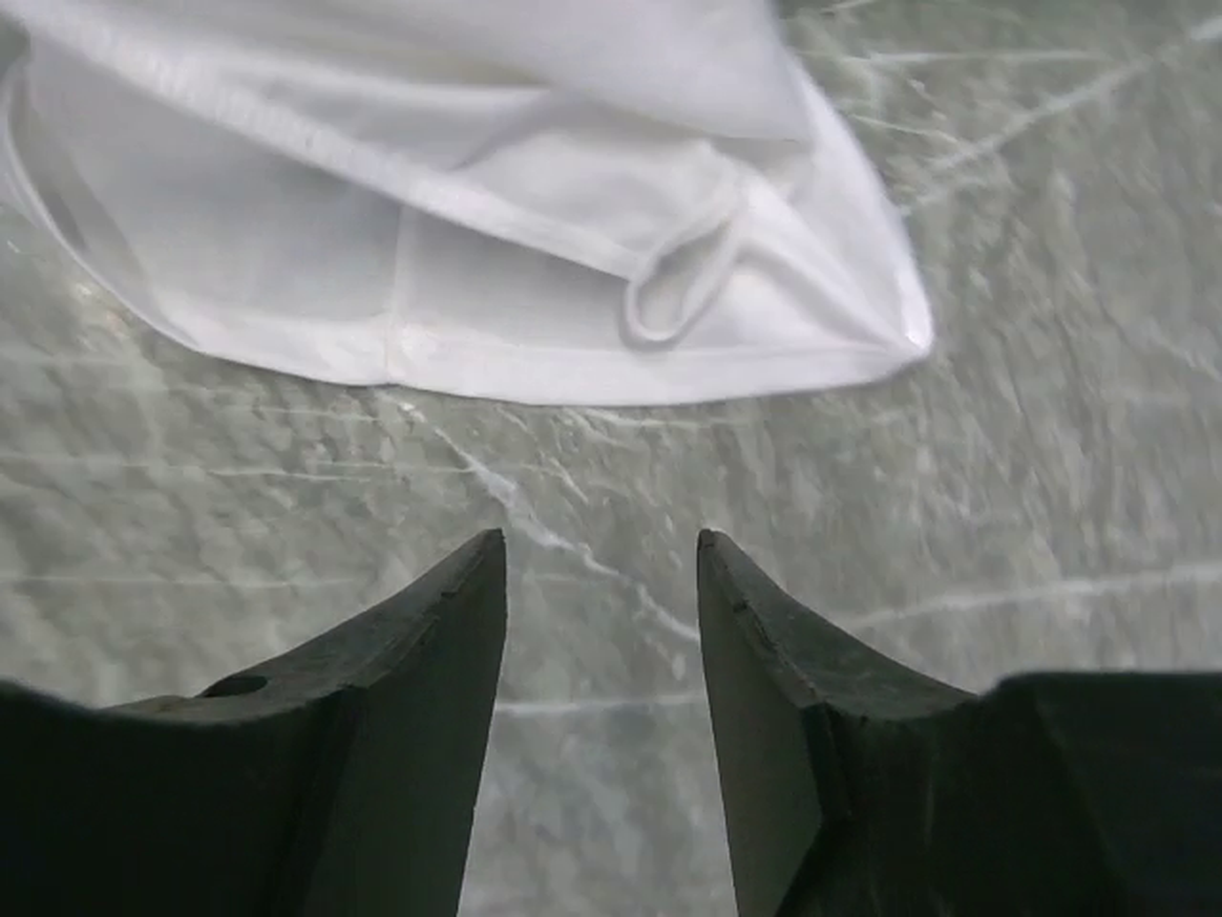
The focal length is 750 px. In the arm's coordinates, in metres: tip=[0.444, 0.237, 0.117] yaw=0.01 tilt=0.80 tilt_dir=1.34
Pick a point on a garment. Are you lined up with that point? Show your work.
Garment: at (537, 201)
Spot straight below the gripper: (540, 479)
Gap right in the picture ≈ -0.004 m
Gap up in the picture ≈ 0.079 m
Picture right, in the arm's axes = (cos(yaw), sin(yaw)) = (cos(0.01), sin(0.01)) = (1.000, 0.010)
Picture up, in the arm's axes = (-sin(yaw), cos(yaw)) = (-0.010, 1.000)
Move = gap right × picture right + gap up × picture up = -0.004 × (1.000, 0.010) + 0.079 × (-0.010, 1.000) = (-0.005, 0.079) m
New position = tip + move = (0.444, 0.237) + (-0.005, 0.079) = (0.439, 0.316) m
Distance to move = √((-0.005)² + 0.079²) = 0.079 m
Lined up (within 0.02 m)? 0.079 ≥ 0.02, so no
